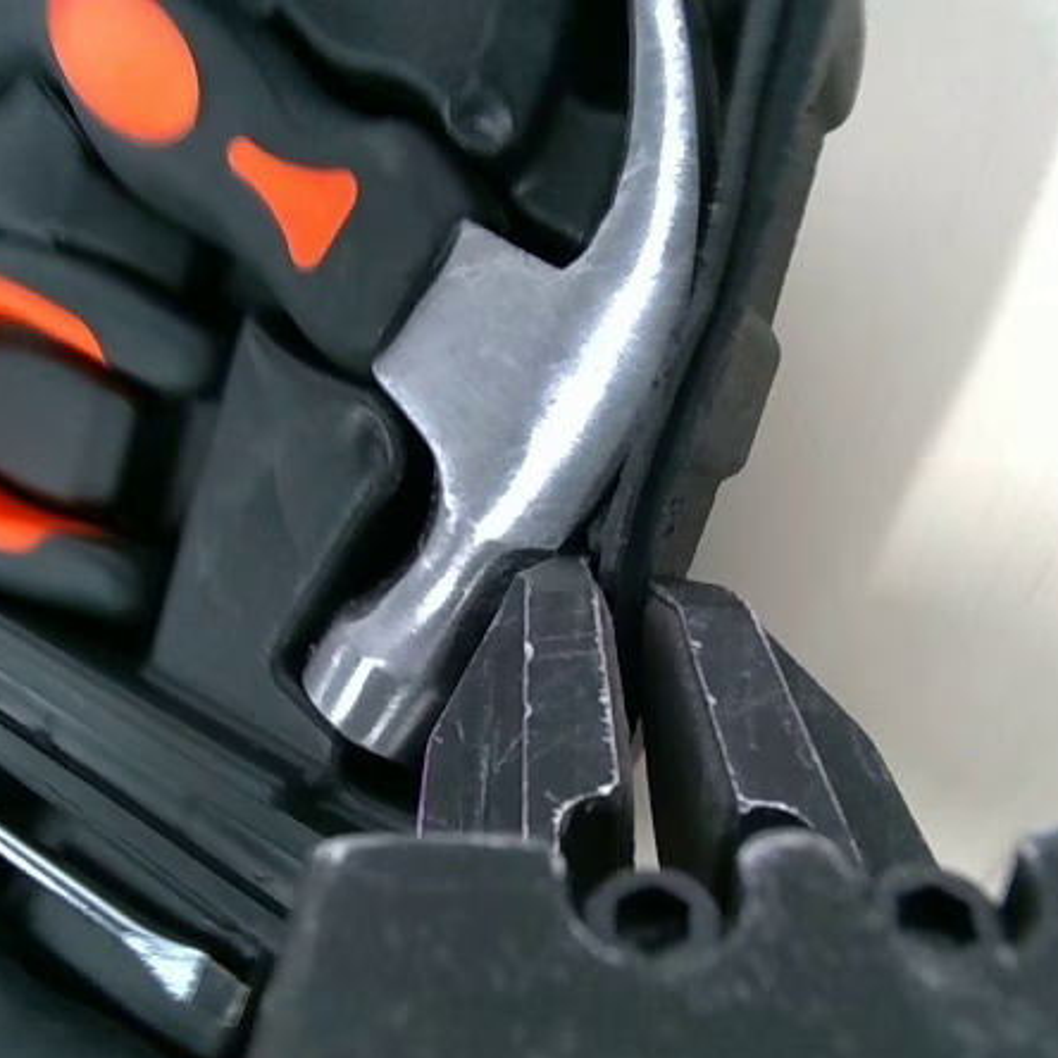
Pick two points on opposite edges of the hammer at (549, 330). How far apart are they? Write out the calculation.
Real size ≈ 8.6 cm
Edge pixels: (316, 705), (694, 99)
Apparent size = √((694 - 316)² + (705 - 99)²) = 714 px
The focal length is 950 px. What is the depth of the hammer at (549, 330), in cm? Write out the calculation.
Depth = focal length × real size / apparent size = 950 × 8.6 / 714 = 11.4 cm
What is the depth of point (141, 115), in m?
0.126
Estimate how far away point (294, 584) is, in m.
0.129
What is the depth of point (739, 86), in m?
0.093
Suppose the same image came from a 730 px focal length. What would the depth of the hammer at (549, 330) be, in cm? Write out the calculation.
Depth = focal length × real size / apparent size = 730 × 8.6 / 714 = 8.8 cm
